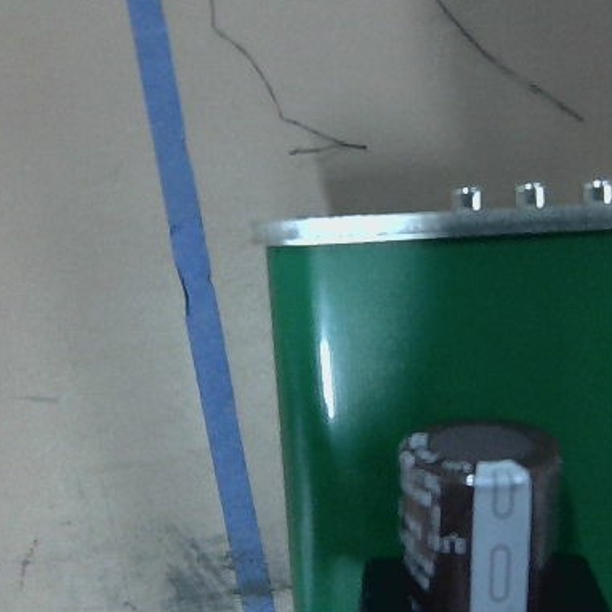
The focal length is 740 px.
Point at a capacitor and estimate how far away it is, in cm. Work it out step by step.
Location: (478, 479)
Edges: (407, 570), (543, 570)
Size in pixels = 543 - 407 = 136 px
Physical size ≈ 2.6 cm
Distance = focal length * physical size / size in pixels = 740 * 2.6 / 136 = 14.1 cm
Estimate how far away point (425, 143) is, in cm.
22.1
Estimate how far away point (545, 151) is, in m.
0.222
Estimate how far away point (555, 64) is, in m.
0.219
